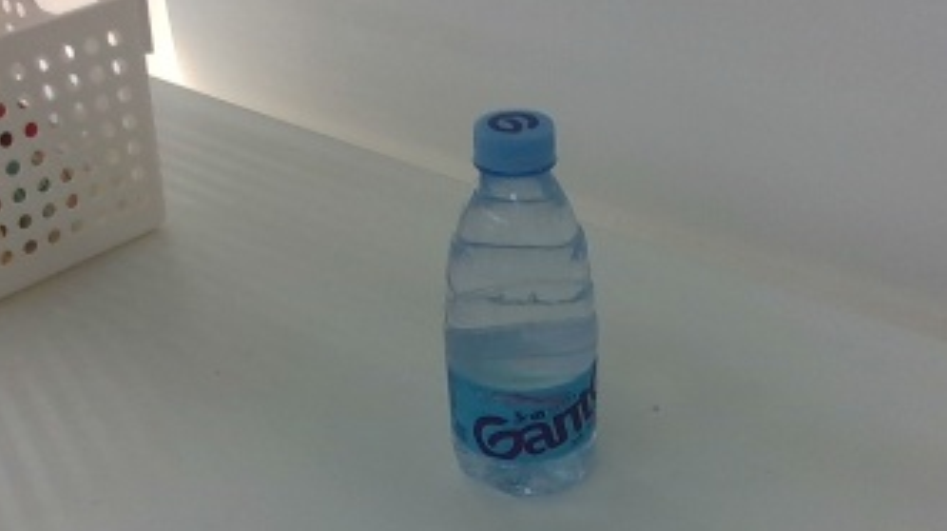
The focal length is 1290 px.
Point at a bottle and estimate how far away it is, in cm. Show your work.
Position in the image: (520, 269)
Edges: (521, 112), (521, 495)
Apparent span = 495 − 112 = 383 px
Actual span ≈ 16.5 cm
Distance from the camera = focal length × actual span / apparent span = 1290 × 16.5 / 383 = 55.6 cm
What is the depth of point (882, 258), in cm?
73.6
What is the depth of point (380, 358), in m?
0.653
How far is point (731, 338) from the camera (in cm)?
67.1
